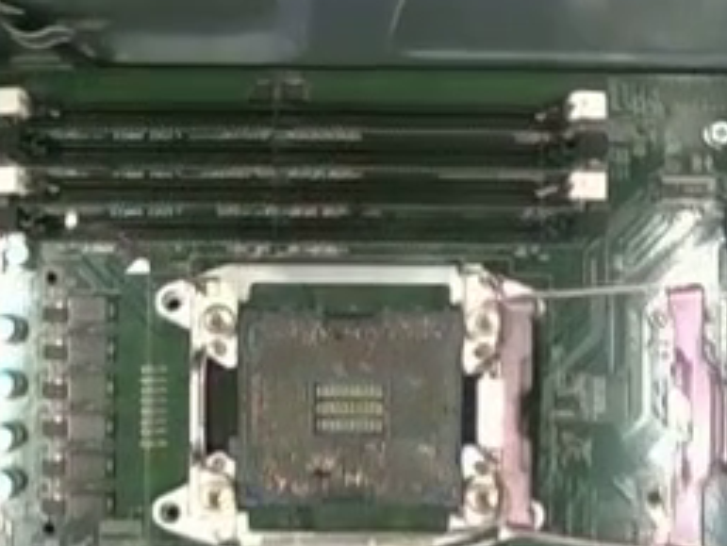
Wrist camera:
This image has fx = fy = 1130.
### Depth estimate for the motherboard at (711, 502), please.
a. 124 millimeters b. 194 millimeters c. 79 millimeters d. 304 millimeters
d

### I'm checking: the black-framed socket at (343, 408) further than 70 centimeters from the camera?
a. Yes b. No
b

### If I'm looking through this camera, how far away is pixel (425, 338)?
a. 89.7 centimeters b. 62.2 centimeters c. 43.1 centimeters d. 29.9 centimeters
d

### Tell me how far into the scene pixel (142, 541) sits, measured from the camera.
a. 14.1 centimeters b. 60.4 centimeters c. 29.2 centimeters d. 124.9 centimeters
c

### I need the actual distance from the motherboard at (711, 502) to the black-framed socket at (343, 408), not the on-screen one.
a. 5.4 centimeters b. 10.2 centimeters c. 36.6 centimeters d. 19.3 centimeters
b

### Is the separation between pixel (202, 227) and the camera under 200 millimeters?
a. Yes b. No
b

